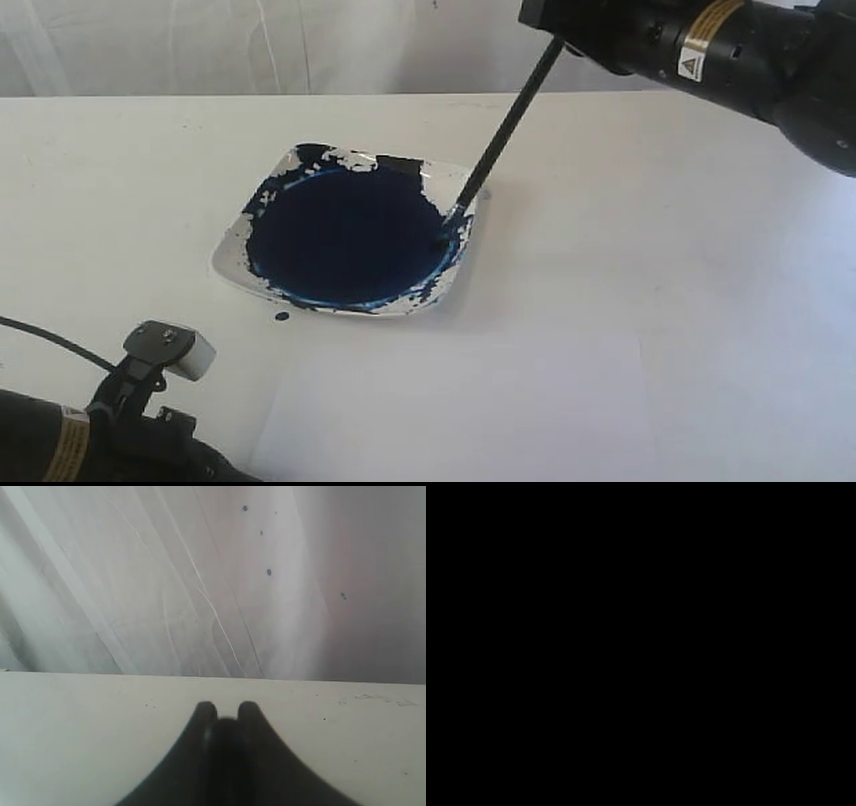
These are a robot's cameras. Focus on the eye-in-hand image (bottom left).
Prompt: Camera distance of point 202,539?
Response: Its depth is about 0.569 m.

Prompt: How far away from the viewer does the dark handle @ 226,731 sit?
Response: The depth is 0.101 m.

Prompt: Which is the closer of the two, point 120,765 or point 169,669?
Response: Point 120,765 is in front.

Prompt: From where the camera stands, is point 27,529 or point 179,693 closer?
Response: Point 179,693, by the look of it.

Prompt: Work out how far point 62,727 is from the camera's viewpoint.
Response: That's 0.692 m.

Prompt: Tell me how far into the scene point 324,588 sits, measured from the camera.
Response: Estimated at 0.516 m.

